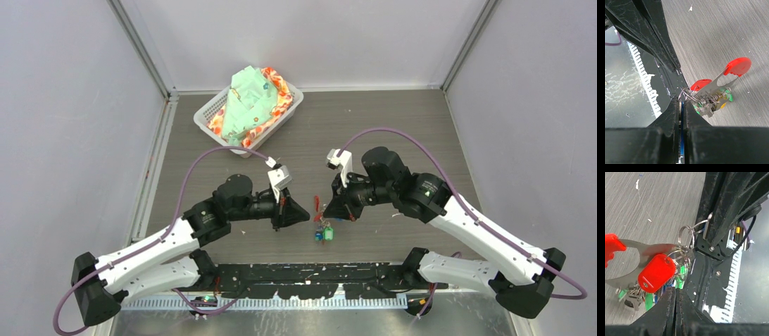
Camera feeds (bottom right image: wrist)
how wide the red-tagged key at (656, 272) is? Answer in inches. Number only. -> 0.9
